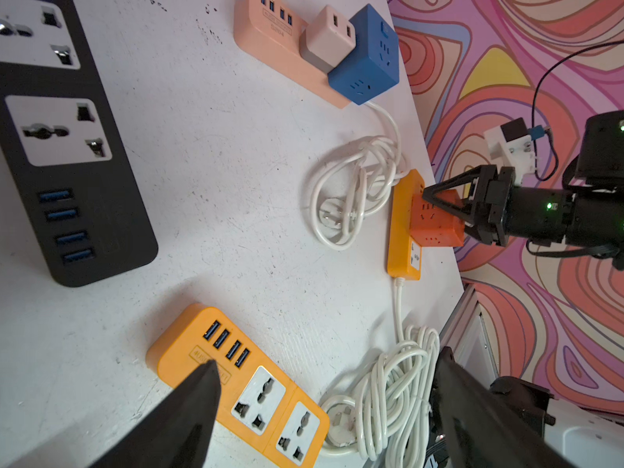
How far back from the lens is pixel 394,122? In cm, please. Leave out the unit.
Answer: 41.7
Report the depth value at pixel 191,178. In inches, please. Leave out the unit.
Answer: 8.6
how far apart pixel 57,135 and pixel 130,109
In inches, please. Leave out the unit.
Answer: 2.4
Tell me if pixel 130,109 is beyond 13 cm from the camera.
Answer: yes
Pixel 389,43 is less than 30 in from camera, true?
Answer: yes
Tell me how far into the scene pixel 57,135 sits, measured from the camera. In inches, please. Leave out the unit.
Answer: 5.8
